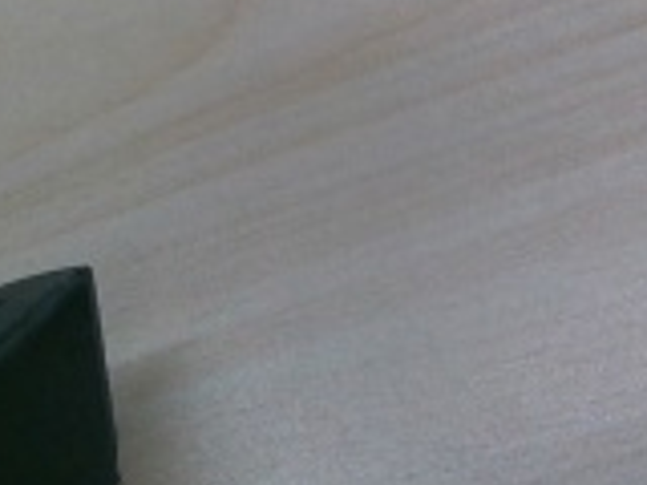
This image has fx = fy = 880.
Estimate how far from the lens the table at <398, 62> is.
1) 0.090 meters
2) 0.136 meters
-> 2
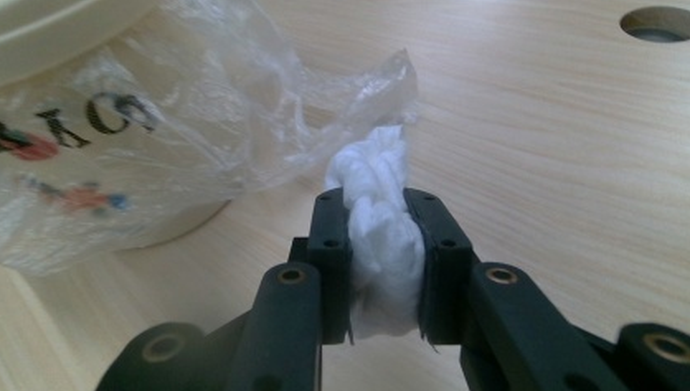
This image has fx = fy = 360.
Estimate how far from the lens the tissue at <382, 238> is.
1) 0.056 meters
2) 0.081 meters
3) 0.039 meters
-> 2
